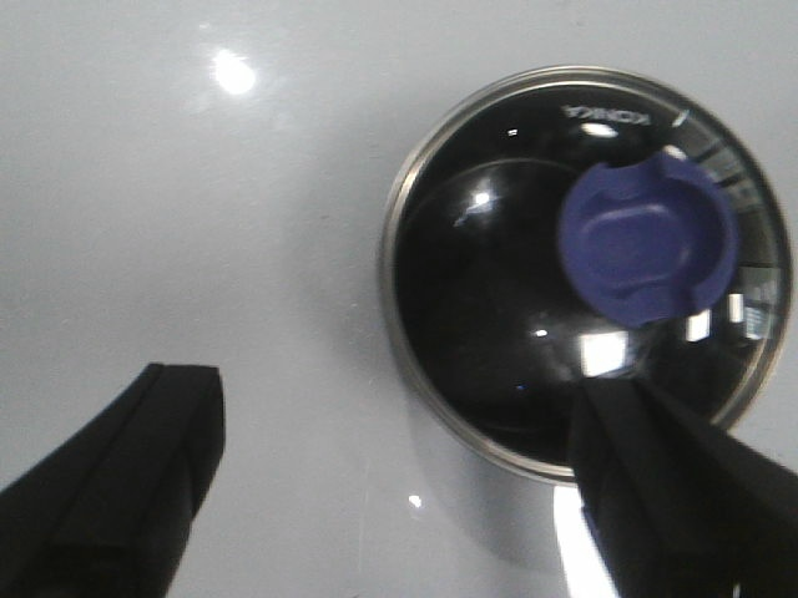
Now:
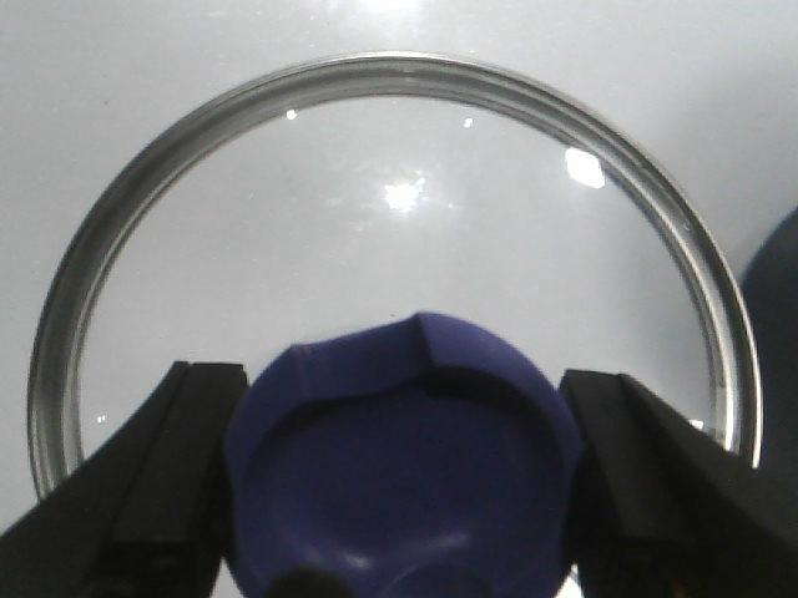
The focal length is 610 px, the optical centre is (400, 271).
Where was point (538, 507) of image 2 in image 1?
moved
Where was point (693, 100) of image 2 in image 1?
[307, 148]
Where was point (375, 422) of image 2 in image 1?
moved
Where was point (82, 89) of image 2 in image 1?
out of view
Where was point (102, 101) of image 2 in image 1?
out of view
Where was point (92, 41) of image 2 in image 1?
out of view
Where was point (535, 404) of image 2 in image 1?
on the gripper
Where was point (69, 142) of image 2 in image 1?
out of view
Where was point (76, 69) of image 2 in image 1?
out of view
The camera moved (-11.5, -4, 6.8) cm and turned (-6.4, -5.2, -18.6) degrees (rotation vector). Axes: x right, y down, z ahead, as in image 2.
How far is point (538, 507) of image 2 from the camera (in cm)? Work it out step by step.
Same point in image 1: it moved, so can't triangulate
Estimated depth ≈ 8.9 cm
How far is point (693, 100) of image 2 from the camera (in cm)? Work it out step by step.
Same point in image 1: (307, 148)
Lens distortion: small
Without the rotation = (307, 148) rotated by (6.4, 5.2, 18.6) degrees = (416, 62)
Parallax in x = 416 - 693 = -277 px
Pixels from centre = 416 - 400 = 16 px
Depth = (focal length * move right - pixels from centre * move ahead) / parallax = (610 * (-11.5) - 16 * 6.8) / (-277) = (-7015 - 108.8) / (-277) = -7123.8 / (-277) = 25.7 cm
